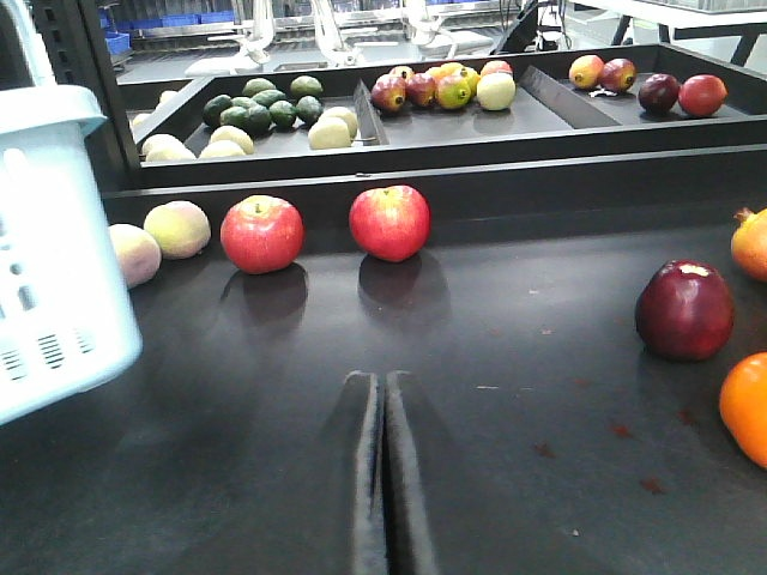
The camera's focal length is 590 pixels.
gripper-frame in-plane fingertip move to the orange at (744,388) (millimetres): right: 258 and down: 158
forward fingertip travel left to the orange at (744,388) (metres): 0.256
